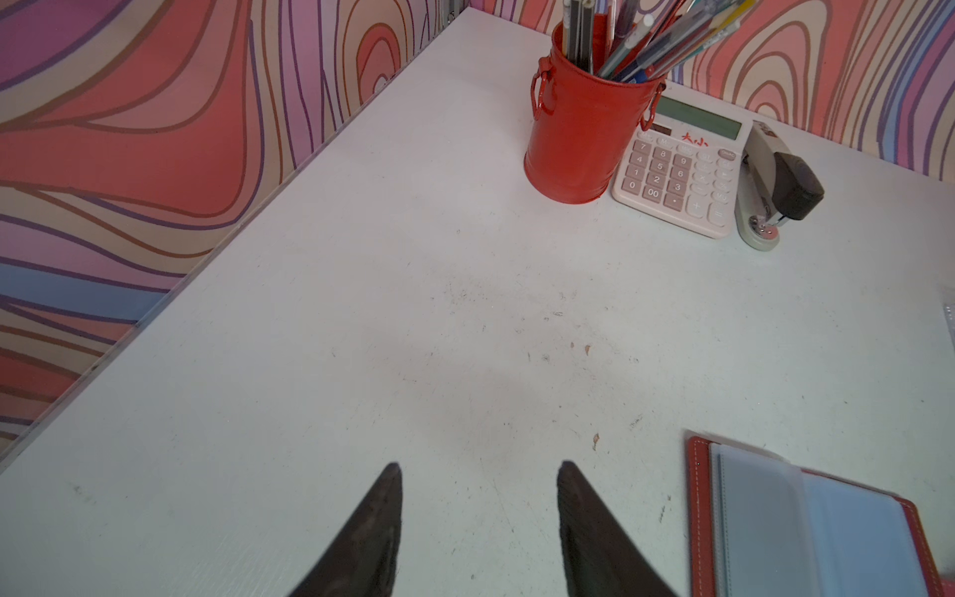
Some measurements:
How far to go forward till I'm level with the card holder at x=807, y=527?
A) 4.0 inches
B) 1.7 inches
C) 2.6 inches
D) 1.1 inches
C) 2.6 inches
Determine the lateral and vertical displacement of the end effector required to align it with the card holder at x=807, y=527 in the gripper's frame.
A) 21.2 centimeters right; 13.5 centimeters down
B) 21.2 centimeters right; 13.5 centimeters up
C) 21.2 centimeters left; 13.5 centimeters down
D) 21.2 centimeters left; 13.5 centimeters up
A) 21.2 centimeters right; 13.5 centimeters down
